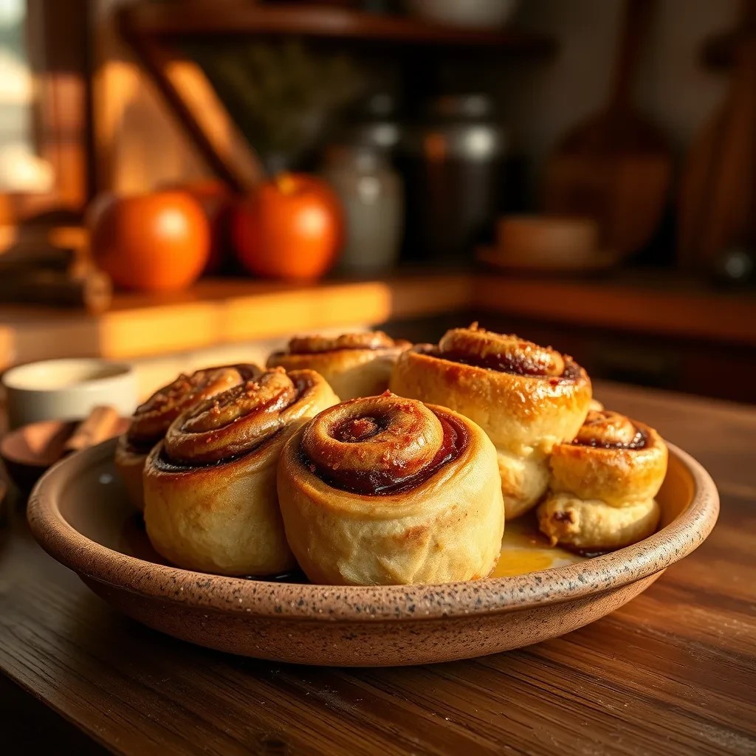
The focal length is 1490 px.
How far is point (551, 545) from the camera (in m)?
0.619
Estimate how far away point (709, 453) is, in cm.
82.9
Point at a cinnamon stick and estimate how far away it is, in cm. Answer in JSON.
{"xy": [93, 430], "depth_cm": 75.9}
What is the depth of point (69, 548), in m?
0.556
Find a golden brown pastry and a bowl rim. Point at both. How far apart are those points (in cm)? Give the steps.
Golden brown pastry: pixel (391, 495), depth ≈ 54.5 cm
Bowl rim: pixel (360, 597), depth ≈ 51.1 cm
Offset in the image plane ≈ 3.4 cm
Depth offset = 54.5 - 51.1 = 3.4 cm
Distance = √(offset in the image plane² + depth offset²) = √(3.4² + 3.4²) = 4.8 cm
